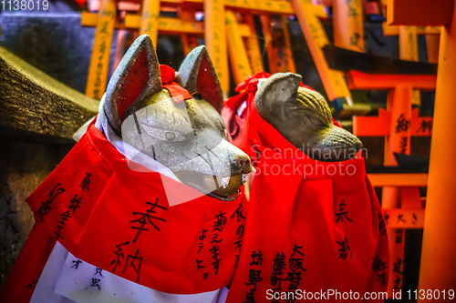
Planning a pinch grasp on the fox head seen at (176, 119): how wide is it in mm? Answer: Roughly 145 millimeters.
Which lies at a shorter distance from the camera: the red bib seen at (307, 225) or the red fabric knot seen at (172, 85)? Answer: The red fabric knot, by the look of it.
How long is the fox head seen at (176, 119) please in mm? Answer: Probably 251 millimeters.
